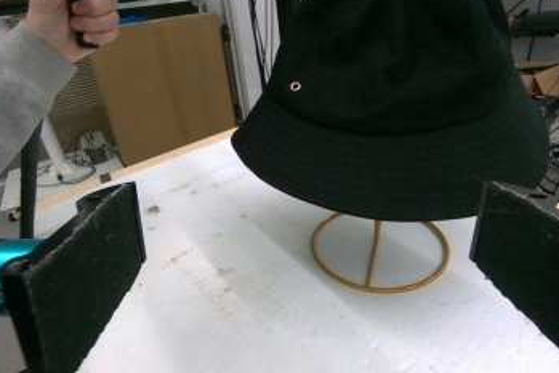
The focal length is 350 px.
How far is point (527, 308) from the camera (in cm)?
7.3
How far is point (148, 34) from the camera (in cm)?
190.0
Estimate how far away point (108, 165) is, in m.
2.235
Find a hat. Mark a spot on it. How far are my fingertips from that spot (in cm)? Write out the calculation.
Where the fingertips would meet: pixel (296, 200), depth ≈ 11.2 cm
Hat: pixel (394, 119), depth ≈ 26.2 cm
Ahead = object depth - fingertip depth = 26.2 - 11.2 = 15.0 cm
Right of the fingertips ≈ 8.6 cm
Down from the fingertips ≈ -5.3 cm
Distance = sqrt(ahead^2 + right^2 + down^2) = sqrt(15.0^2 + 8.6^2 + (-5.3)^2) = 18.1 cm
